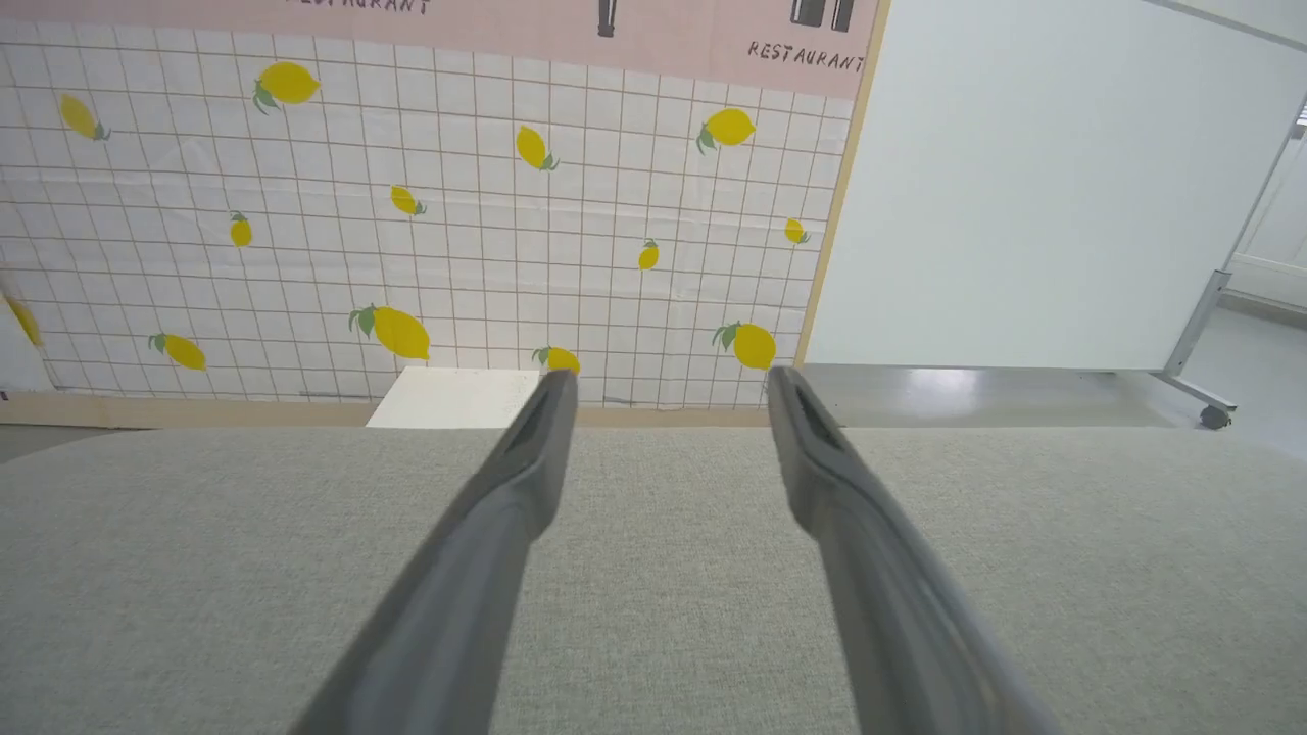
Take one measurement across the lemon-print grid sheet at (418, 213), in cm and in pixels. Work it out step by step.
Physical size ≈ 46.4 cm
Endpoints: (411, 363), (426, 48)
Size in pixels = √((426 − 411)² + (363 − 48)²) = 315 px
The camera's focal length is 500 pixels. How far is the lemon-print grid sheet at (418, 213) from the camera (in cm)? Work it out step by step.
Depth = focal length × physical size ÷ size in pixels = 500 × 46.4 ÷ 315 = 73.7 cm
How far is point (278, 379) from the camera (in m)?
0.812
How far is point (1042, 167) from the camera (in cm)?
100.0
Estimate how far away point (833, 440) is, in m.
0.094
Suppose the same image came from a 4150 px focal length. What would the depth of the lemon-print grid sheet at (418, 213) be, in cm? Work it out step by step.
Depth = focal length × physical size ÷ size in pixels = 4150 × 46.4 ÷ 315 = 611.3 cm
